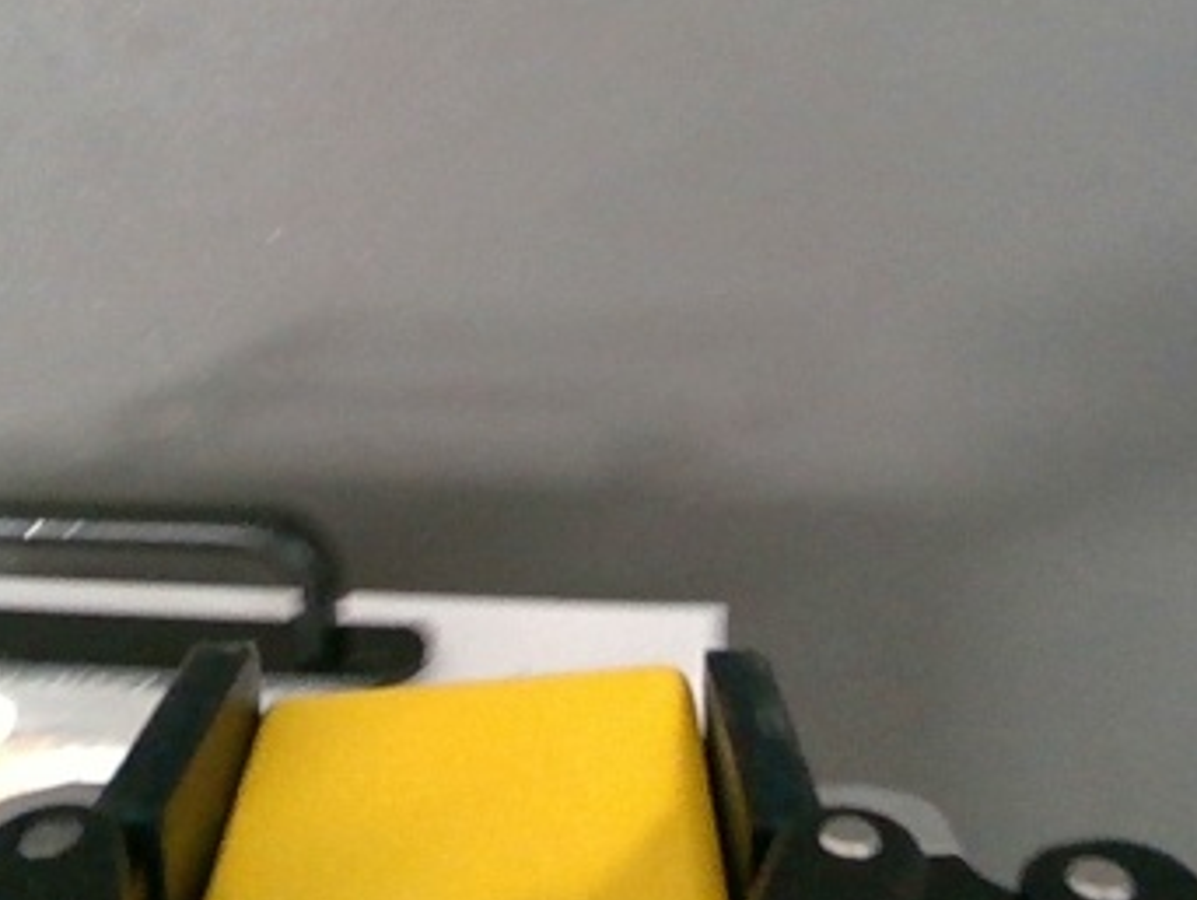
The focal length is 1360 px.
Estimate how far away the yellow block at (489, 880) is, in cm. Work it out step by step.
Real size ≈ 4.5 cm
Edges: (215, 880), (722, 880)
Apparent size = 722 − 215 = 507 px
Depth = focal length × real size ÷ apparent size = 1360 × 4.5 ÷ 507 = 12.1 cm
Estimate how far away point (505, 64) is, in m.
0.403
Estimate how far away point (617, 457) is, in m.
0.424
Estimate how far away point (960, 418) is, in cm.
40.8
